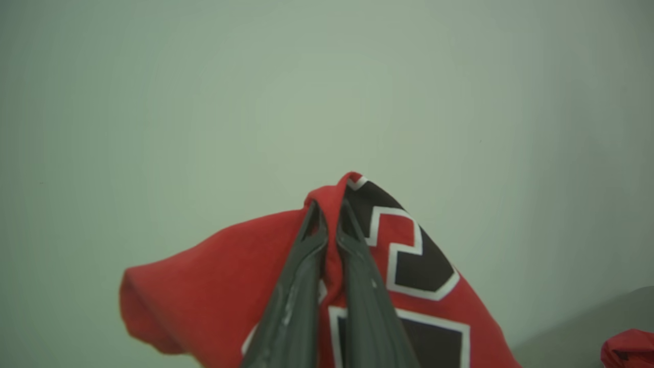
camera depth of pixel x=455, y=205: 0.58 m.
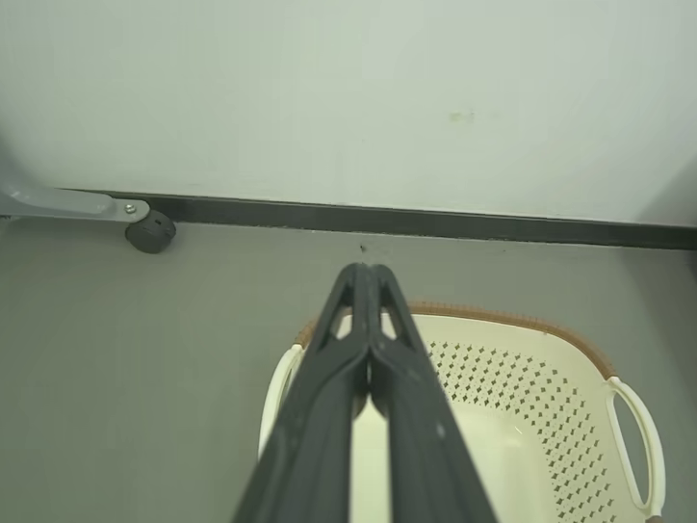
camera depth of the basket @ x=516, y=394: 0.51 m.
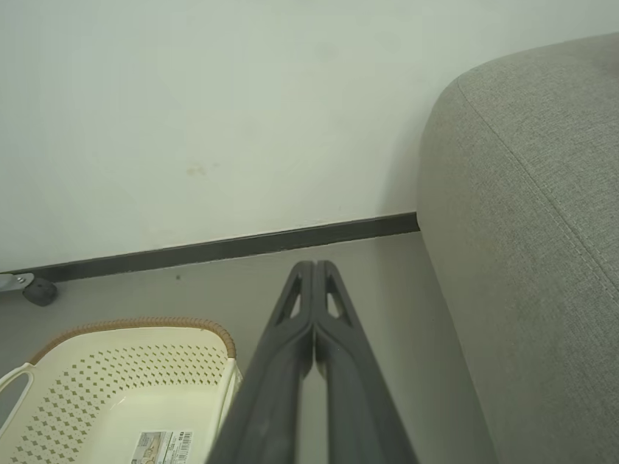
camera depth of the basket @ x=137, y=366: 0.54 m.
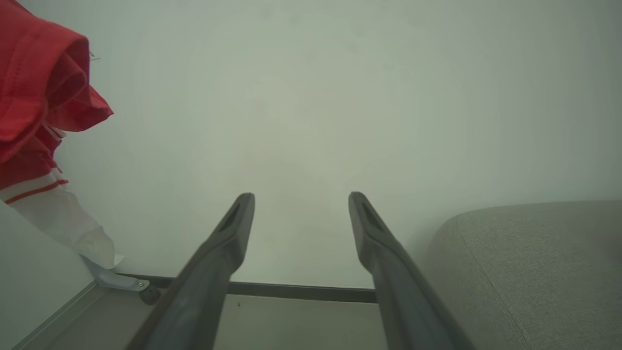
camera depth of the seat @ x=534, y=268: 0.28 m.
